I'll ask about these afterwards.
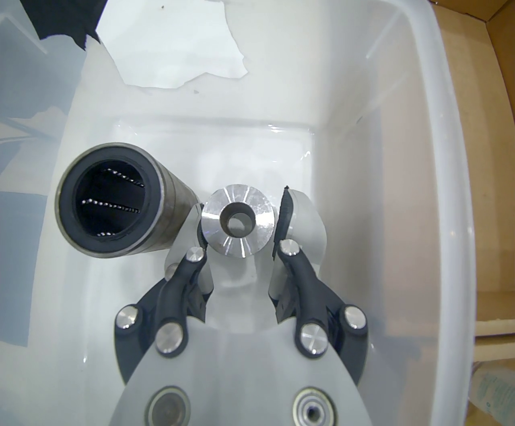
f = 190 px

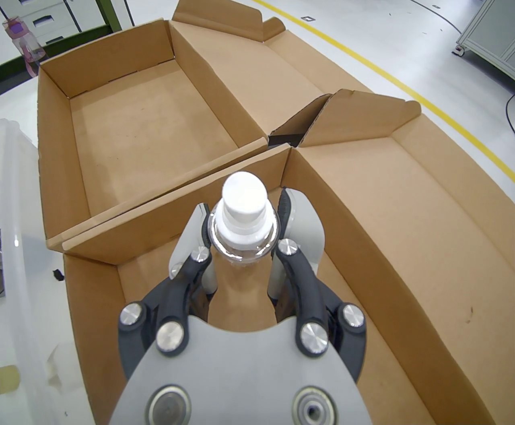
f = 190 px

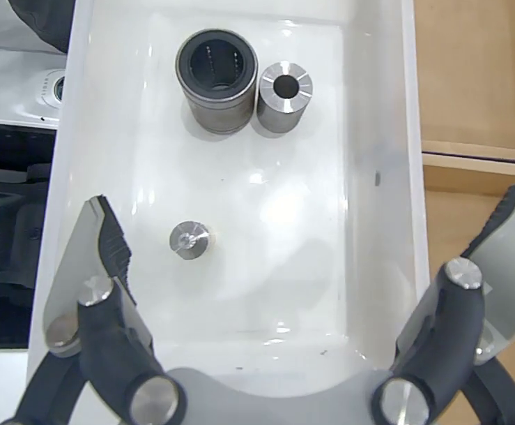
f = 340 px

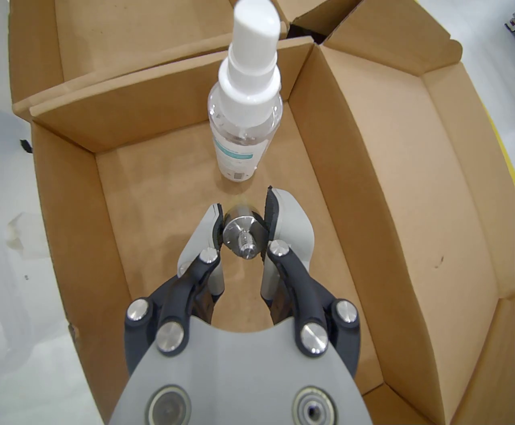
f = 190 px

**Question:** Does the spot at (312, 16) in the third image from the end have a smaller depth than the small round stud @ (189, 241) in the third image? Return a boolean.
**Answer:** false

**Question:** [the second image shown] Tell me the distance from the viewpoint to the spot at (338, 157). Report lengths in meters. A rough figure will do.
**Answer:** 0.19 m

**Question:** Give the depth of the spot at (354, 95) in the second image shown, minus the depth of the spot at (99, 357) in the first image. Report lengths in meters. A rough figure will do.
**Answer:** 0.04 m

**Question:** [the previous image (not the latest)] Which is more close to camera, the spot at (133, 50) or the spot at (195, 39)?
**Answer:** the spot at (195, 39)

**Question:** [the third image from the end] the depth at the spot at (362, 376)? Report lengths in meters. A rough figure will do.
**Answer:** 0.16 m

